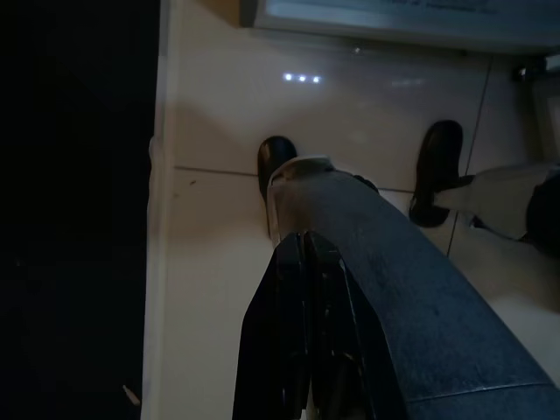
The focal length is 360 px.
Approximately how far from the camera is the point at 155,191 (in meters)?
0.58

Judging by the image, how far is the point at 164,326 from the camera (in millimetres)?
636

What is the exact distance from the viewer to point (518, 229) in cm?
36.8

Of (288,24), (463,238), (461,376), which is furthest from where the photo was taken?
(463,238)

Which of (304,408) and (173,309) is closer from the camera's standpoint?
(304,408)

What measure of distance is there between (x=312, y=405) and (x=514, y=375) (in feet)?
0.20

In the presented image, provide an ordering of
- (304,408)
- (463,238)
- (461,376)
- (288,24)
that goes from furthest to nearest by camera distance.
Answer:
(463,238) > (288,24) > (461,376) > (304,408)

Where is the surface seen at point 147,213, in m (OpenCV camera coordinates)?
(-0.224, 0.006, 0.589)

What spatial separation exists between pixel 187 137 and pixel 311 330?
54.6cm

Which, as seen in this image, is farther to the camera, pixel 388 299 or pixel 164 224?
pixel 164 224

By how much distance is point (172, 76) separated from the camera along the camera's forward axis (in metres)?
0.55

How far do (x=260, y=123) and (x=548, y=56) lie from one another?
0.49 m

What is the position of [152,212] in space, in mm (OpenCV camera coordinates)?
(-215, 5, 589)

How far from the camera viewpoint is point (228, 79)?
1.832 feet

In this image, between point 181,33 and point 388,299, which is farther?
point 181,33

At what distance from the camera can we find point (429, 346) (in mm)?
102

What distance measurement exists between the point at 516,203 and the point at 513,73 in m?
0.39

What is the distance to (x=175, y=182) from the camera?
1.932 feet

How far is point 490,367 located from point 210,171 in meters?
0.54

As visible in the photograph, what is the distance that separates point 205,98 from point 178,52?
0.08 metres

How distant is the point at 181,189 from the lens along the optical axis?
0.59 metres

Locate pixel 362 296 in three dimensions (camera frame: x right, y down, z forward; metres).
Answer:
(0.018, 0.019, 0.080)

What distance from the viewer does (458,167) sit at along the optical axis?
63.1 centimetres
